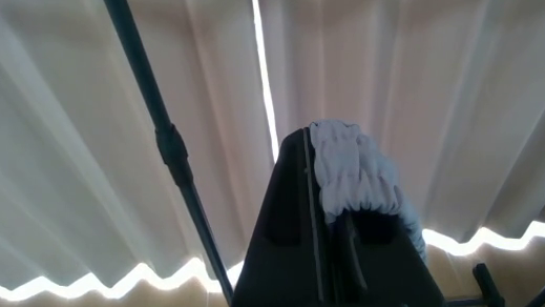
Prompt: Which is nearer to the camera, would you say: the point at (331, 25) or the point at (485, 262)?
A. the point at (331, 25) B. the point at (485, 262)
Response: A

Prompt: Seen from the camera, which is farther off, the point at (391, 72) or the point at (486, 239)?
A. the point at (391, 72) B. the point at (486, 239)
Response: B

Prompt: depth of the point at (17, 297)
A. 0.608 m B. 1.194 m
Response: B

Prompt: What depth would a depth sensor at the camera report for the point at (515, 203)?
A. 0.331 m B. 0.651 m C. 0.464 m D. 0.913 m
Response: D

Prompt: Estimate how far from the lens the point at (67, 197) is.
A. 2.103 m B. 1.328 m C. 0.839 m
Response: C

